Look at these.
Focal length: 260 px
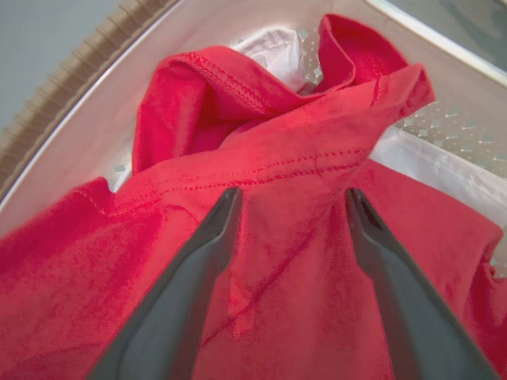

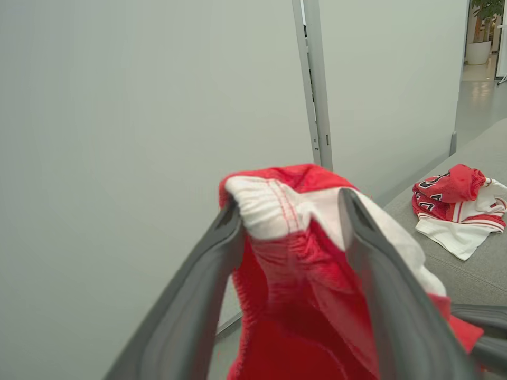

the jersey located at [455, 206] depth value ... 20 in
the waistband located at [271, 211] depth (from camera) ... 4 in
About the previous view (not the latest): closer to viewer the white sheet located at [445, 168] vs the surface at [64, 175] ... the surface at [64, 175]
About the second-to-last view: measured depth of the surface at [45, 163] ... 5 in
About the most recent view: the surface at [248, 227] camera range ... 4 in
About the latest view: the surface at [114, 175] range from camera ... 21 in
